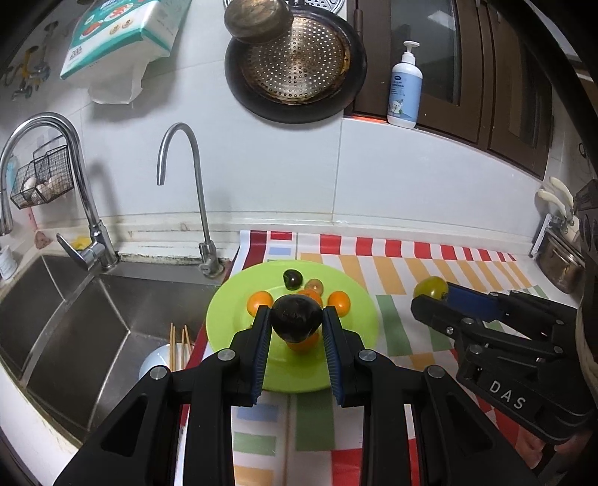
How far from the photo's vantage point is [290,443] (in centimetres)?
16.2

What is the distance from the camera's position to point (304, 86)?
0.906ft

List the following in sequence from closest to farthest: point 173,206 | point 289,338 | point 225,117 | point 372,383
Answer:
point 372,383
point 289,338
point 225,117
point 173,206

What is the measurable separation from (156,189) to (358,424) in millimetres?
525

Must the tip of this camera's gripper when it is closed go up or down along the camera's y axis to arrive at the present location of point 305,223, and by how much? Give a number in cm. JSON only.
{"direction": "up", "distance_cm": 9.3}

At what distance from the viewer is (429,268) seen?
406 mm

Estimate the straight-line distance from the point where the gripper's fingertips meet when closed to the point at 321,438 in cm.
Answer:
14.9

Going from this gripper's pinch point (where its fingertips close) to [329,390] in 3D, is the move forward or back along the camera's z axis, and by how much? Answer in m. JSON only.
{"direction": "forward", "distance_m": 0.083}

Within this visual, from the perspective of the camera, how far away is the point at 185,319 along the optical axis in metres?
0.418

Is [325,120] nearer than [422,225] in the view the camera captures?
Yes

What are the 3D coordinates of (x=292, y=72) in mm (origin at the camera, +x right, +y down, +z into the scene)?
(-5, -268, 261)

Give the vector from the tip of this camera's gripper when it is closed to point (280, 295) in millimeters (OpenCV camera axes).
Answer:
(-23, 25, 199)

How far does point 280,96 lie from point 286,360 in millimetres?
361

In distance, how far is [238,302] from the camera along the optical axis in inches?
12.00

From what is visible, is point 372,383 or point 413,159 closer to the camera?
point 372,383

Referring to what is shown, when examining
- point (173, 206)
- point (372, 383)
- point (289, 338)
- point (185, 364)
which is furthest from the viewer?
point (173, 206)

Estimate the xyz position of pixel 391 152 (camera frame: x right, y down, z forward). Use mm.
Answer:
(175, -188, 369)

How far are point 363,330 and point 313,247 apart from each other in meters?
0.214

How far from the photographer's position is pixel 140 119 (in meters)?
0.318

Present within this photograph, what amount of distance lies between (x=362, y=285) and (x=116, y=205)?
572mm

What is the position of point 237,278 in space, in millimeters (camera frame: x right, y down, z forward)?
(-88, 37, 336)

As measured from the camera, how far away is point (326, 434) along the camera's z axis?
0.561 ft

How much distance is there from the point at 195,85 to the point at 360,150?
1.061 ft

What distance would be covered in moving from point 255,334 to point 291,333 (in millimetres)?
25

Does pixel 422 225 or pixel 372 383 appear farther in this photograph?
pixel 422 225

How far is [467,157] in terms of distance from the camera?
0.356 metres

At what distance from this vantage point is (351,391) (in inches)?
2.53
